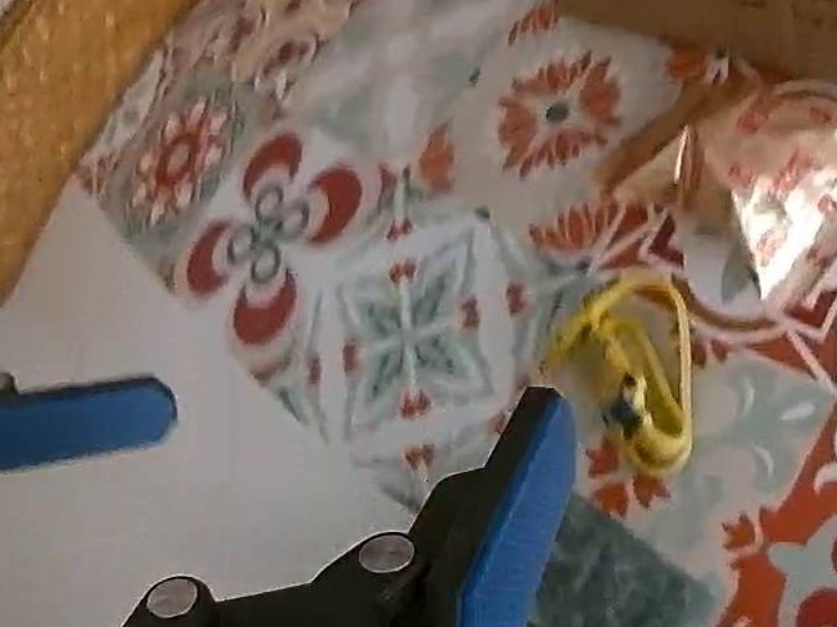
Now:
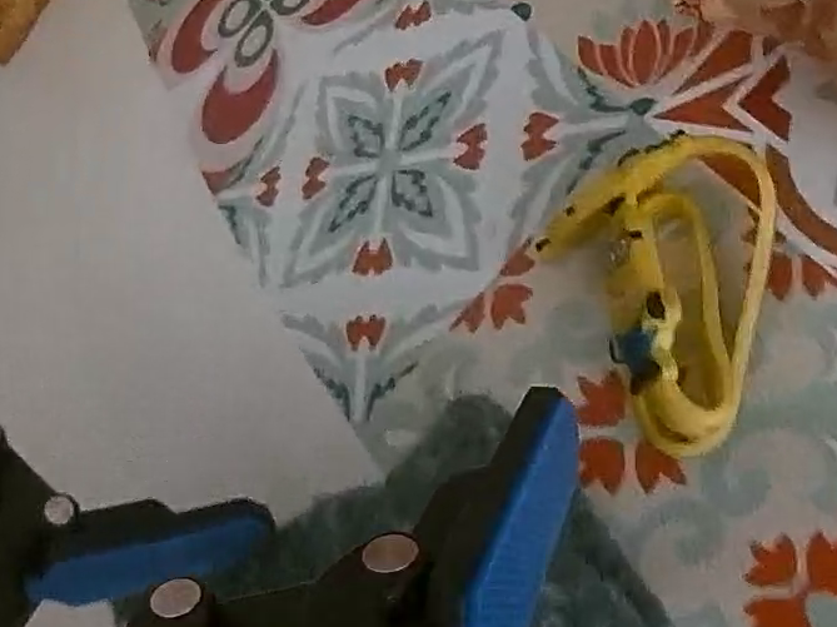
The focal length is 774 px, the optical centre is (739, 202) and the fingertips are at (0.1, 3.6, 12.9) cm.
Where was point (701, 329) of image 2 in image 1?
[659, 394]
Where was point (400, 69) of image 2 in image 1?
[400, 269]
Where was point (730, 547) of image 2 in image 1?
[709, 530]
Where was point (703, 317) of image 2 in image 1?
[658, 386]
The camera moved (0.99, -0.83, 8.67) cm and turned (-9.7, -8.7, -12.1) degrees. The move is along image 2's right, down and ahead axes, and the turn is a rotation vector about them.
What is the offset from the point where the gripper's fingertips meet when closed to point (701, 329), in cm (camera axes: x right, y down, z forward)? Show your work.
Match in image 1: (659, 394)
Lens distortion: small
Without the rotation = (659, 394) rotated by (9.7, 8.7, 12.1) degrees = (753, 251)
Shift in y = 251 - 329 = -78 px
Pixels from centre = 251 - 202 = 49 px
Depth = (focal length · move down - pixels from centre · move ahead) / shift = (774 · (-0.83) - 49 · 8.67) / (-78) = (-642.42 - 424.83) / (-78) = -1067.25 / (-78) = 13.7 cm
Right of the camera = (x - centre x) · depth / focal length = (701 - 739) · 13.7 / 774 = -0.7 cm
Down from the camera = (y - centre y) · depth / focal length = (329 - 202) · 13.7 / 774 = 2.2 cm
Offset = (right, down, depth) - fingertips = (-0.7, 2.2, 13.7) - (0.1, 3.6, 12.9) = (-0.8, -1.4, 0.8) cm
Between the fingers? maybe
